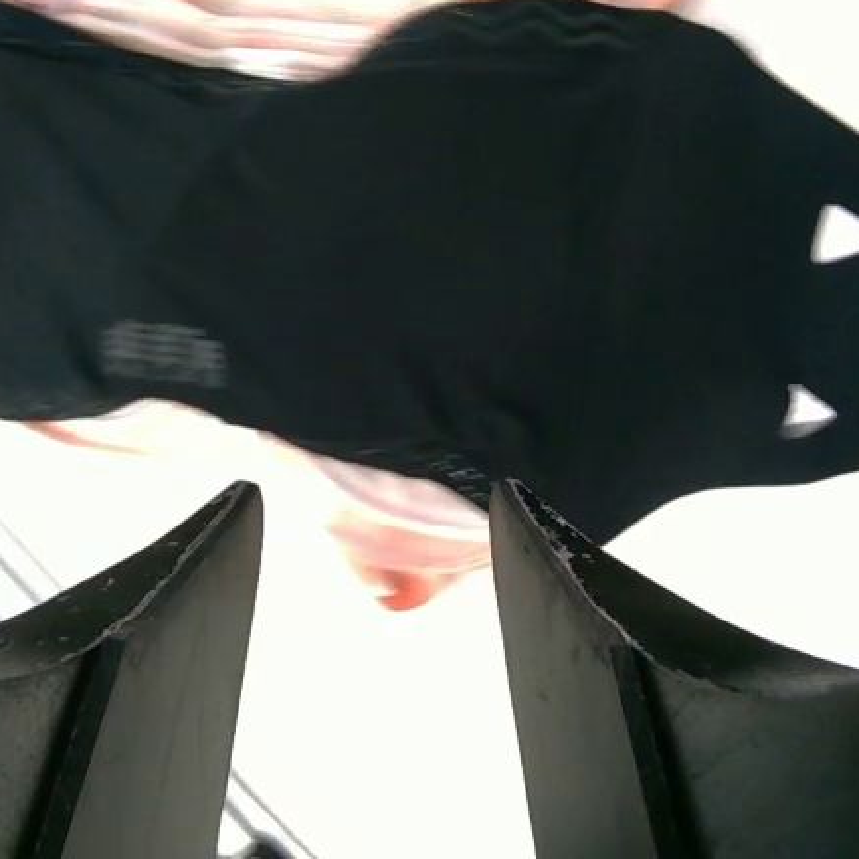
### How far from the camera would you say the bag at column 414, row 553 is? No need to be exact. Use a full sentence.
The distance between the lens and the bag at column 414, row 553 is 12 inches.

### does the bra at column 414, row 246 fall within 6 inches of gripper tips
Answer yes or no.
Yes.

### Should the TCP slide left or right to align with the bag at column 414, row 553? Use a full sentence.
With the gripper as reference, the bag at column 414, row 553 sits to the right.

